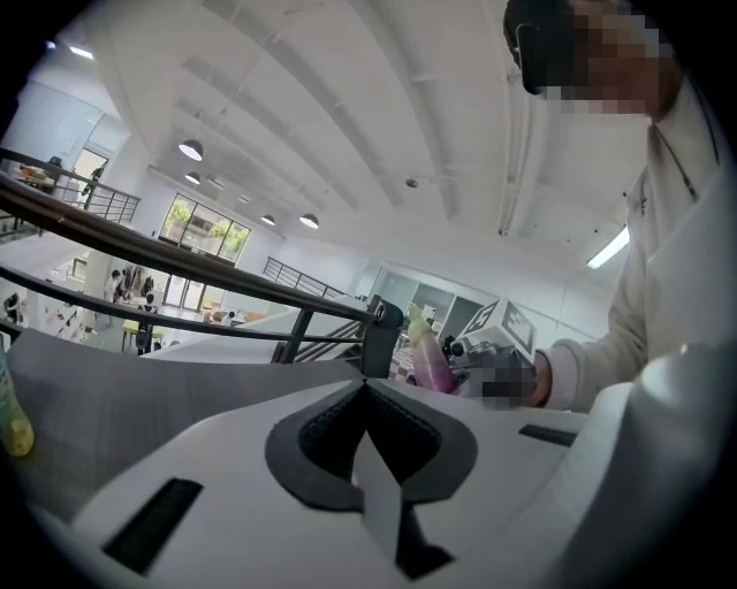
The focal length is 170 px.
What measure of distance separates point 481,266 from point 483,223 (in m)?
1.01

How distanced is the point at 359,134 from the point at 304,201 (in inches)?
145.64

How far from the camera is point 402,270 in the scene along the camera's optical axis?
5391mm

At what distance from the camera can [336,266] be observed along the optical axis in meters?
5.17

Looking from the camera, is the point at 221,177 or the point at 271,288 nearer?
the point at 271,288

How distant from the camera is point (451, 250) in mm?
3385

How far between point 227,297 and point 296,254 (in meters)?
3.75

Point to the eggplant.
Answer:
(430, 356)

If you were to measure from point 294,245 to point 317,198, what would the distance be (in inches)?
86.88

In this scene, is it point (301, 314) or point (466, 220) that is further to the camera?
point (466, 220)

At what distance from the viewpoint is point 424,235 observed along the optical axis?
149.79 inches

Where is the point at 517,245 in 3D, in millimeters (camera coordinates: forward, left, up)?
(2683, -2999, 911)

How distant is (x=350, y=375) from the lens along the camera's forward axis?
77.8 centimetres

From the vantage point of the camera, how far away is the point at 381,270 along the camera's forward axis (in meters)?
5.92

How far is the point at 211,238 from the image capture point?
214.99 inches

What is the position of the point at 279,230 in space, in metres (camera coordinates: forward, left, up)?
(6.672, 3.623, 2.602)

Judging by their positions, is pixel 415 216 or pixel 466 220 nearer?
pixel 466 220

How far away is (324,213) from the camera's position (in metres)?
6.01
